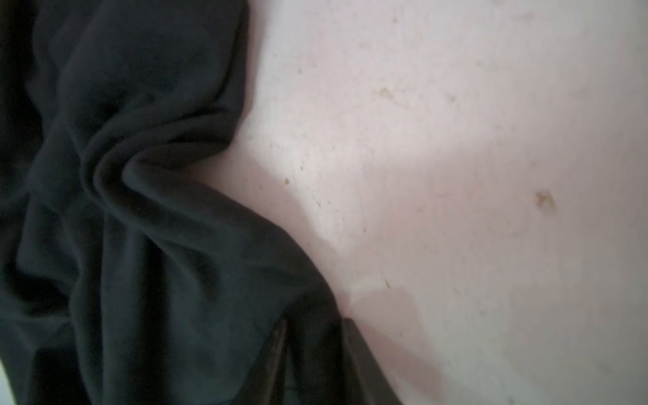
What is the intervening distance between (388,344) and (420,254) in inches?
1.45

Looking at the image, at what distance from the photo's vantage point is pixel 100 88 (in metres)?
0.088

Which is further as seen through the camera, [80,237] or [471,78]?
[80,237]

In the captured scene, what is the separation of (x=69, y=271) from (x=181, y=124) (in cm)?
10.6

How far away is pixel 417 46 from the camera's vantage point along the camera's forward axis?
0.270 feet

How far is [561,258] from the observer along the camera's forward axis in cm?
7.4

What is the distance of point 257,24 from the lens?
0.097 meters

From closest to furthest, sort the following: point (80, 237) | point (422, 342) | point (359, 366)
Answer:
1. point (359, 366)
2. point (422, 342)
3. point (80, 237)

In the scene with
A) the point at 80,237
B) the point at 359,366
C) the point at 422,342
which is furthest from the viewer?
the point at 80,237

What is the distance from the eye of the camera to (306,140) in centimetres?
9.5

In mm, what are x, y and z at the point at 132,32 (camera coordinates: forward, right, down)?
(83, -66, -58)

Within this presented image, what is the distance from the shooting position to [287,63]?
9.5cm

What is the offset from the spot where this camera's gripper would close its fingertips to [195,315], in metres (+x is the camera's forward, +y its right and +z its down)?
(0.009, -0.052, -0.002)

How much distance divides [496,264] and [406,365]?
49mm

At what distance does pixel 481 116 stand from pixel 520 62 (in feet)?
0.061

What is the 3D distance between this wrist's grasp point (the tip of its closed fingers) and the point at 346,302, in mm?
19

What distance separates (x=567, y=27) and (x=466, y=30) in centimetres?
2.8

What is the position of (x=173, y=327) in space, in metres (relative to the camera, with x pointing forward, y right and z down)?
(0.107, -0.066, 0.056)

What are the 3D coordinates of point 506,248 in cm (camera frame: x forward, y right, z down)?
(7.8, 6.7, 1.5)

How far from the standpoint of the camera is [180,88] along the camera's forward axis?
9.0cm

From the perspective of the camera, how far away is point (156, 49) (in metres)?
0.086

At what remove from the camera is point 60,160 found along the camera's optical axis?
0.334 ft

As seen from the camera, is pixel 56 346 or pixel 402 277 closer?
pixel 402 277

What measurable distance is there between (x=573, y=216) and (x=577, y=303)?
0.027m

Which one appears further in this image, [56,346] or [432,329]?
[56,346]

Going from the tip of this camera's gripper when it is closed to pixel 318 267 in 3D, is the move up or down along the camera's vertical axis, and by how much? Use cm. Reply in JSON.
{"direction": "up", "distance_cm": 2.4}

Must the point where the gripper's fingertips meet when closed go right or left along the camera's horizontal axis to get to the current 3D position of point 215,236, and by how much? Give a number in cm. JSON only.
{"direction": "left", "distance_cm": 3.8}
